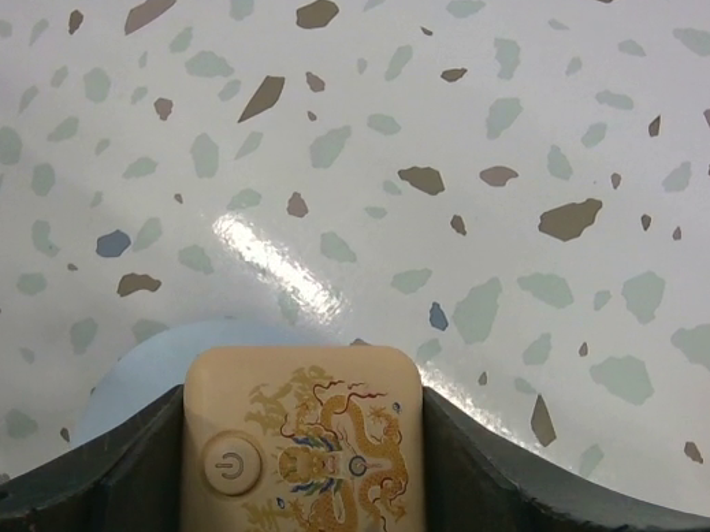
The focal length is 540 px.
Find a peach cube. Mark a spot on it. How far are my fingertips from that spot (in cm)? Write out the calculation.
Where the fingertips would meet: pixel (303, 399), depth ≈ 14.9 cm
Peach cube: pixel (305, 472), depth ≈ 11.9 cm
Forward = object depth − fingertip depth = 11.9 − 14.9 = -3.0 cm
Right of the fingertips ≈ 0.1 cm
Down from the fingertips ≈ 1.3 cm
Total distance = √(forward² + right² + down²) = √((-3.0)² + 0.1² + 1.3²) = 3.3 cm
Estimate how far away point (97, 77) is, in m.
0.247
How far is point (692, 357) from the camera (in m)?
0.193
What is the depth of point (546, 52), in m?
0.218
